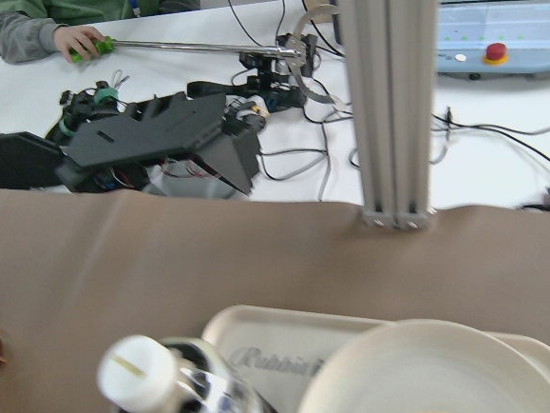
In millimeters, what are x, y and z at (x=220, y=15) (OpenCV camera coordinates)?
(-134, -473, 1082)

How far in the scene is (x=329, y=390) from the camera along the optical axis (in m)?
0.357

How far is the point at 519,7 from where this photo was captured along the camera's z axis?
0.757 m

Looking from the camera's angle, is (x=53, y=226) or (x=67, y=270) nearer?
(x=67, y=270)

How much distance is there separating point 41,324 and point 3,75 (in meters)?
0.966

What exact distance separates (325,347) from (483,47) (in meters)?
0.583

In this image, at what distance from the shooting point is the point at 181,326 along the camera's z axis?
44.8 centimetres

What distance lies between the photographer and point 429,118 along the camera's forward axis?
0.335 m

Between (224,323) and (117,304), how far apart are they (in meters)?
0.136

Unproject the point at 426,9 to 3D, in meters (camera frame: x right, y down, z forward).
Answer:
(0.094, -0.122, 0.269)

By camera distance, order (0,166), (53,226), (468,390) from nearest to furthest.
(468,390), (53,226), (0,166)

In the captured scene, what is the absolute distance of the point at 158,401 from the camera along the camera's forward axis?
0.752 ft

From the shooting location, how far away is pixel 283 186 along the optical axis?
675 millimetres

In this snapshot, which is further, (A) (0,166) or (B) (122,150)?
(A) (0,166)

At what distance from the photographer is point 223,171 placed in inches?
24.05

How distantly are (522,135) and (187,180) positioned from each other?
50.8cm

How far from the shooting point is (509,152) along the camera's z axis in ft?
1.988

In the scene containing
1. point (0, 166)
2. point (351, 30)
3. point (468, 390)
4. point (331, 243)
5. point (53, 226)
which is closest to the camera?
point (351, 30)

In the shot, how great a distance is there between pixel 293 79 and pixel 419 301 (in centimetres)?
46.2

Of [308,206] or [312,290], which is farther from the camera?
[308,206]

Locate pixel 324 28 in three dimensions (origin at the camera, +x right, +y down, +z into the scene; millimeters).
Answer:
(103, -373, 910)

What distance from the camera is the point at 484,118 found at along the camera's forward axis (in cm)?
65.6

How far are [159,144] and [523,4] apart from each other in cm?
67.5
